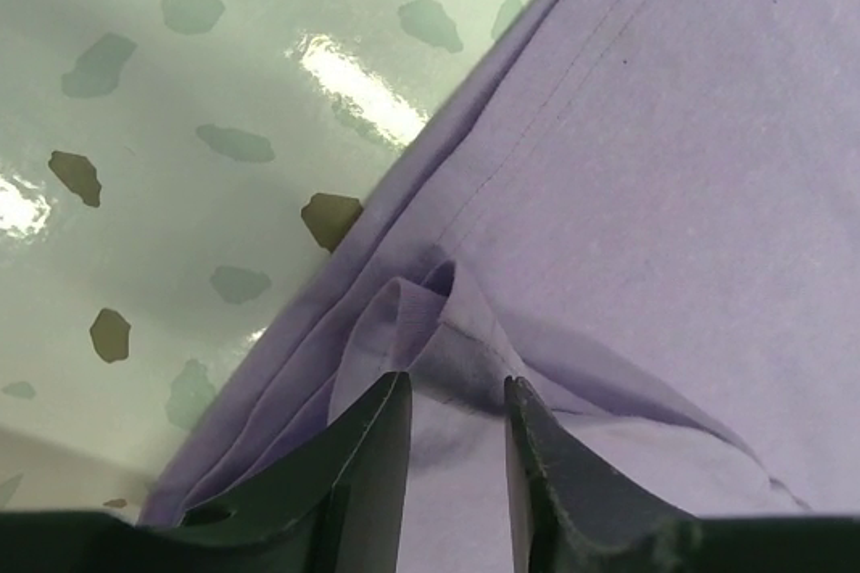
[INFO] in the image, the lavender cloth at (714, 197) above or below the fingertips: above
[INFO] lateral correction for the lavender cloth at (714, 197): right
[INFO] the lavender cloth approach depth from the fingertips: 7.3 cm
